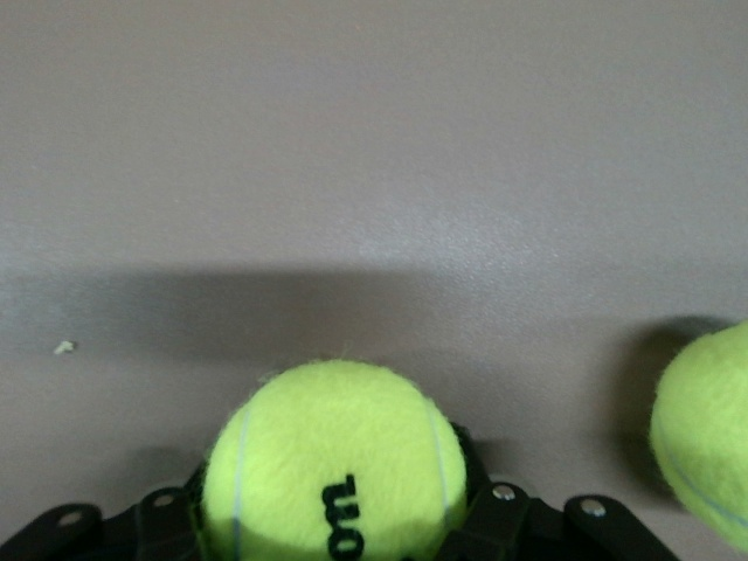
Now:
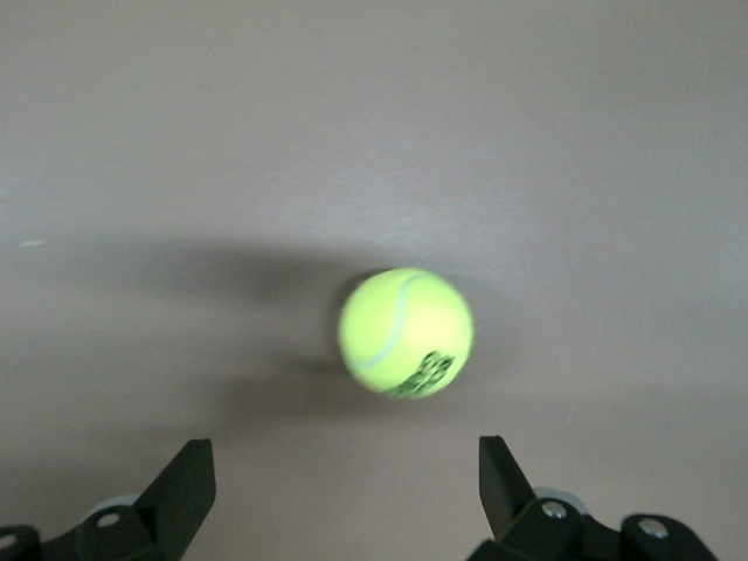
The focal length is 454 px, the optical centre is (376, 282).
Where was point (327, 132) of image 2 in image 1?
[545, 98]
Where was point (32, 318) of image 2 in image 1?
[73, 476]
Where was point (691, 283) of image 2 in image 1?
out of view
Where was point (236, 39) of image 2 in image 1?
out of view
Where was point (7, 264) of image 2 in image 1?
[26, 386]
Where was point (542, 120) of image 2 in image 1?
out of view
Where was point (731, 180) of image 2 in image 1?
out of view
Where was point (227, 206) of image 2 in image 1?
[391, 241]
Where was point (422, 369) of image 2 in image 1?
out of view
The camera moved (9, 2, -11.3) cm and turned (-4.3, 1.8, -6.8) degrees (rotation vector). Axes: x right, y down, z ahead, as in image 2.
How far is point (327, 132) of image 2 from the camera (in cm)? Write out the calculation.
Same point in image 1: (545, 98)
Lens distortion: small
Without the rotation = (545, 98) rotated by (4.3, -1.8, 6.8) degrees = (557, 81)
Parallax in x = 557 − 327 = 230 px
Pixels from centre = 557 − 376 = 181 px
Depth = (focal length × move right − pixels from centre × move ahead) / parallax = (454 × 9 − 181 × (-11.3)) / 230 = (4086 − (-2045.3)) / 230 = 6131.3 / 230 = 26.7 cm
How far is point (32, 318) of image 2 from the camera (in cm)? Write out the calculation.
Same point in image 1: (73, 476)
Lens distortion: small
Without the rotation = (73, 476) rotated by (4.3, -1.8, 6.8) degrees = (41, 403)
Parallax in y = 403 − 318 = 85 px
Pixels from centre = 403 − 282 = 121 px
Depth = (focal length × move down − pixels from centre × move ahead) / parallax = (454 × 2 − 121 × (-11.3)) / 85 = (908 − (-1367.3)) / 85 = 2275.3 / 85 = 26.8 cm
